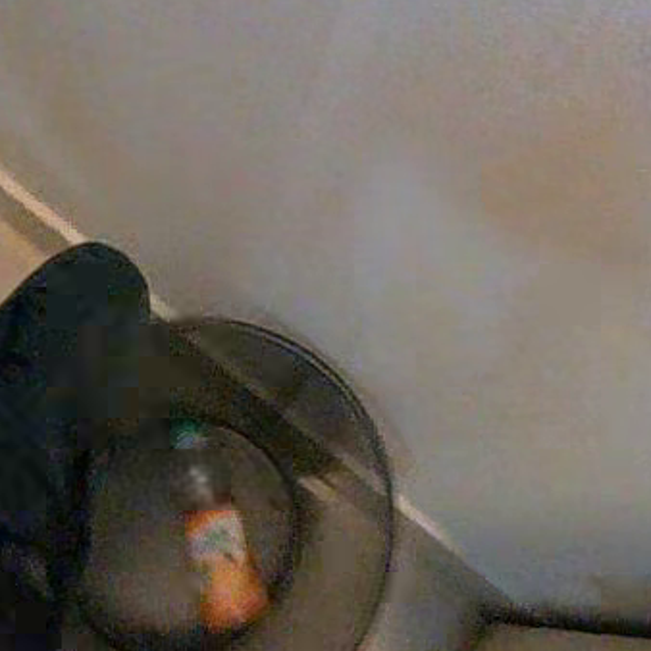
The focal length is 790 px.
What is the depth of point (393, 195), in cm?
34.9
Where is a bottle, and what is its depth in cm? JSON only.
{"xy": [232, 588], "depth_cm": 65.0}
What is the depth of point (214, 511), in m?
0.675
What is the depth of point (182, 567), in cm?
66.2
